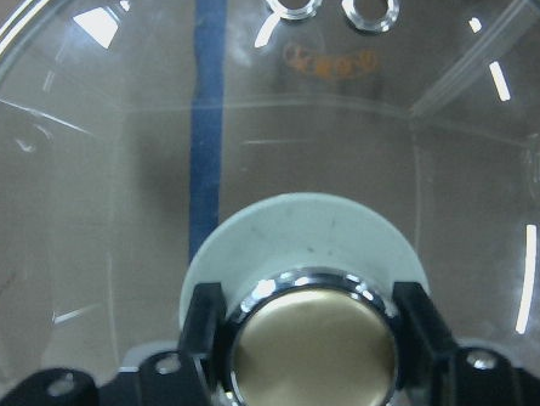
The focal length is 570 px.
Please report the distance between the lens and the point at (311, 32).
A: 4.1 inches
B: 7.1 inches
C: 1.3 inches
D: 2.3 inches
B
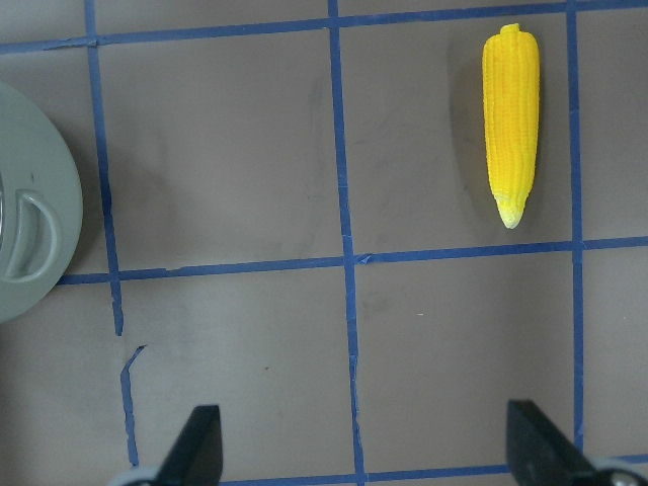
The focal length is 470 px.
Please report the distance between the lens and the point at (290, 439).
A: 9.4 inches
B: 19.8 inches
B
